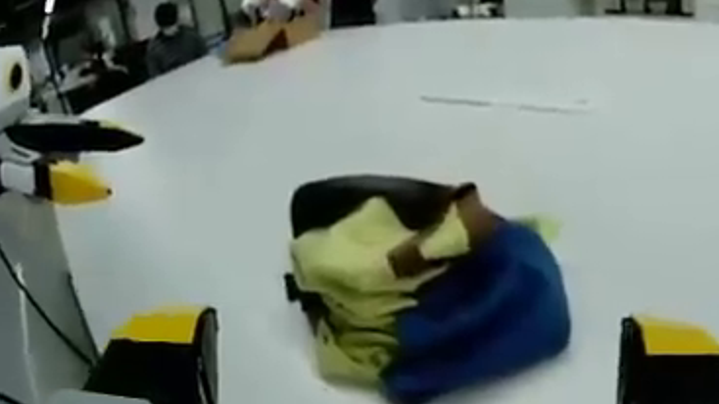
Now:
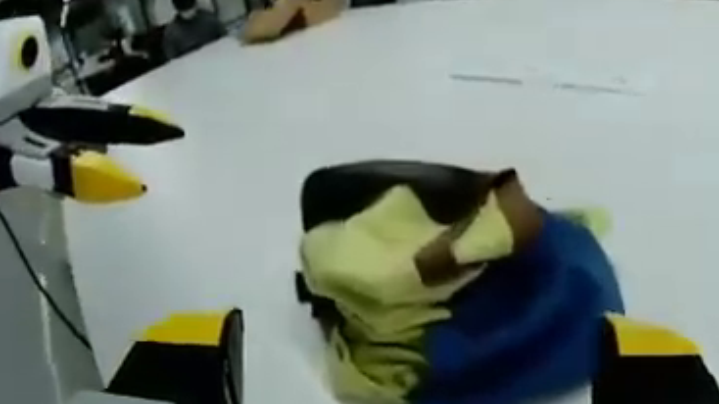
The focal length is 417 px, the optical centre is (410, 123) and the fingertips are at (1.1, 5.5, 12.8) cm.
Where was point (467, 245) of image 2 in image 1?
[432, 245]
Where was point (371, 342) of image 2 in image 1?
[352, 326]
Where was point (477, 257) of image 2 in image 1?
[440, 255]
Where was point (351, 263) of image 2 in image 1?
[336, 259]
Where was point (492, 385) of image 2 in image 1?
[456, 360]
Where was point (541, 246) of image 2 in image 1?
[494, 247]
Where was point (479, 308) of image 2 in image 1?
[441, 297]
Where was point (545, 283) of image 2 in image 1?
[499, 278]
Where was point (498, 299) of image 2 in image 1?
[458, 289]
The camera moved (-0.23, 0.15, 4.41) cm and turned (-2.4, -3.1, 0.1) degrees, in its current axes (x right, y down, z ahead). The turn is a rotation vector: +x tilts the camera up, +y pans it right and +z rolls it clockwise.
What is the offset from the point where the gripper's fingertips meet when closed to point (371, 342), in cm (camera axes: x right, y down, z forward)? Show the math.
Same point in image 1: (352, 326)
Lens distortion: significant, but it mostly cancels in the depth
Without the rotation = (352, 326) rotated by (2.4, 3.1, -0.1) degrees = (376, 304)
Shift in y = 304 − 342 = -38 px
Pixels from centre = 304 − 123 = 181 px
Depth = (focal length × move down − pixels from centre × move ahead) / shift = (417 × 0.15 − 181 × 4.41) / (-38) = (62.55 − 798.21) / (-38) = -735.66 / (-38) = 19.4 cm
Right of the camera ≈ -2.0 cm
Down from the camera ≈ 11.3 cm
From the fingertips = (right, down, depth) − fingertips = (-2.0, 11.3, 19.4) − (1.1, 5.5, 12.8) = (-3.1, 5.8, 6.6) cm
Between the fingers? no
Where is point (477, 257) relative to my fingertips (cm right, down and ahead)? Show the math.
Same point in image 1: (440, 255)
Lens distortion: too large to triangulate
Estimated depth ≈ 19.1 cm
Right of the camera ≈ 3.2 cm
Down from the camera ≈ 6.4 cm
From the fingertips = (right, down, depth) − fingertips = (3.2, 6.4, 19.1) − (1.1, 5.5, 12.8) = (2.1, 0.9, 6.3) cm
Between the fingers? no
